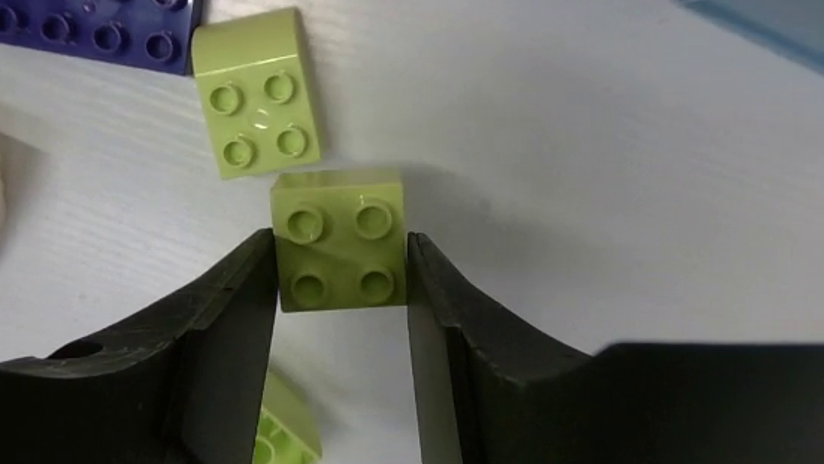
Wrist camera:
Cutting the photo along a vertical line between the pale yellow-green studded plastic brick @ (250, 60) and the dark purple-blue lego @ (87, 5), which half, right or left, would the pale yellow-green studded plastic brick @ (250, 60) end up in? Right.
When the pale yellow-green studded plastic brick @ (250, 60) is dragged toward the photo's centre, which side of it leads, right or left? Right.
